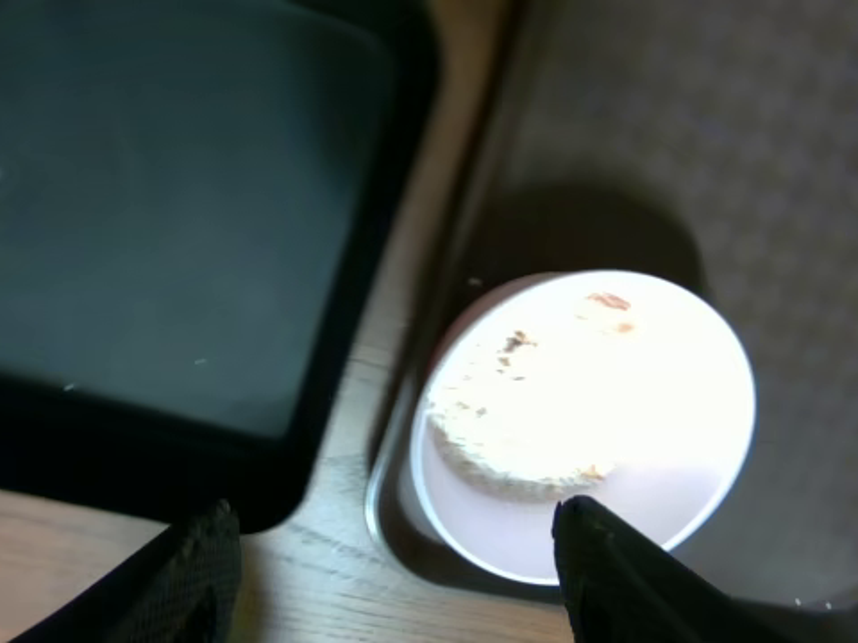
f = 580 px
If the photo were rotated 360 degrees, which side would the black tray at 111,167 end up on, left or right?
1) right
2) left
2)
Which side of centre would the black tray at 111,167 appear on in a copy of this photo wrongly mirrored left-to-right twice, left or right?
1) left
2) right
1)
